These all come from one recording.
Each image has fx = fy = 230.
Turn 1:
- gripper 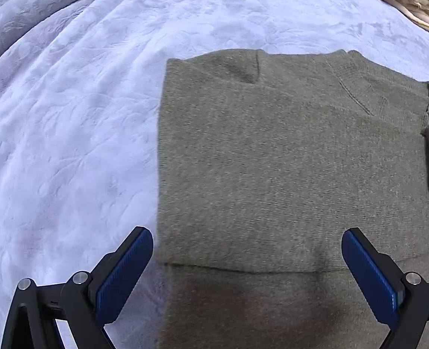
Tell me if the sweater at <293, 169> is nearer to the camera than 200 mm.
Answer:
yep
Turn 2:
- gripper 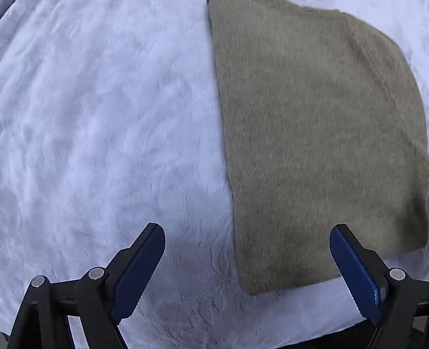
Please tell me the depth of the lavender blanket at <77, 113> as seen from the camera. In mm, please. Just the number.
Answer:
201
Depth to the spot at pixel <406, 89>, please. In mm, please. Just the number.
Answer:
166
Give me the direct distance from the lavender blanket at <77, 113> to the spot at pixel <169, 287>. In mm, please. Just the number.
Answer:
190
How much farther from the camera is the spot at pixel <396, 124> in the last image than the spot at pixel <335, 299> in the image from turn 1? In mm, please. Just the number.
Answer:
38
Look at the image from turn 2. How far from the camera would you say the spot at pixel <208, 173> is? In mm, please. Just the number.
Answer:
195
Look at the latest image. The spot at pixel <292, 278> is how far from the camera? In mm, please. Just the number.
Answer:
182
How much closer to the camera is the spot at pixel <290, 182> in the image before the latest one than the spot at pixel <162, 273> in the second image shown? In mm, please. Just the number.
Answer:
31
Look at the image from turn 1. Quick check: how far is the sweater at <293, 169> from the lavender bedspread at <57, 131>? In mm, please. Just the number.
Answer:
213
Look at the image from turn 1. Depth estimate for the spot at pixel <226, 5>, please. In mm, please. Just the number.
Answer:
226
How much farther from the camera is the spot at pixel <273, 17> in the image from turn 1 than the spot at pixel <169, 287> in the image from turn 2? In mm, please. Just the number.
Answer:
31
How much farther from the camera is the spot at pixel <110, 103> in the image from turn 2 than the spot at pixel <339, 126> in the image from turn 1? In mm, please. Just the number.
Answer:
27
